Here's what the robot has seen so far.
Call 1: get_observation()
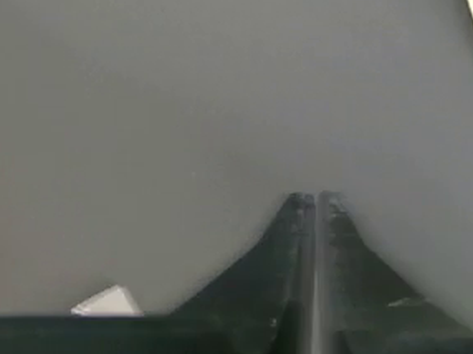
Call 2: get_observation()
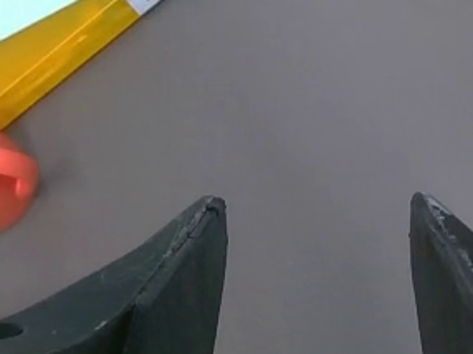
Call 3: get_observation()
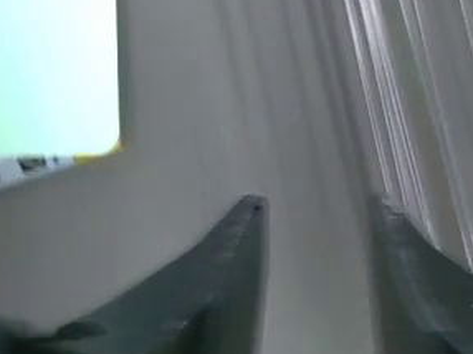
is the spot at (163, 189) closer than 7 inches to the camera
No

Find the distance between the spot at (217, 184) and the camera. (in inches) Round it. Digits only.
13

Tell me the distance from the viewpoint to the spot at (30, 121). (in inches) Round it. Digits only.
12

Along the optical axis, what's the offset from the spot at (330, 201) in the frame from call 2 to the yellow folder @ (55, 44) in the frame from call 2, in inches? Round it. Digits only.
3

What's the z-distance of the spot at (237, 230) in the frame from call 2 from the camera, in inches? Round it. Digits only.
15

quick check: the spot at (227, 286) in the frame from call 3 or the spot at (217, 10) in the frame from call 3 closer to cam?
spot at (227, 286) in the frame from call 3

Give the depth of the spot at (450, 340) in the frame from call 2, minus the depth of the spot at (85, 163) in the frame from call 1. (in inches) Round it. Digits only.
-10

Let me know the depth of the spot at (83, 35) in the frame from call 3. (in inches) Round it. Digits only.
13

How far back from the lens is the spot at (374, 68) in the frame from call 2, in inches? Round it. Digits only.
14

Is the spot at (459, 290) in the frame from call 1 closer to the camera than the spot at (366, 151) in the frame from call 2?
Yes

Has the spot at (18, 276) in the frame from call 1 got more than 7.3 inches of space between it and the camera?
Yes

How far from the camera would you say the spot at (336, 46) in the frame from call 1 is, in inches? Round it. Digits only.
11

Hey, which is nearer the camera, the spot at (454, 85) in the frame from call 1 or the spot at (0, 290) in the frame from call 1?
spot at (454, 85) in the frame from call 1

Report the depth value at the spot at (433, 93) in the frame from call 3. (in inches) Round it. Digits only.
14

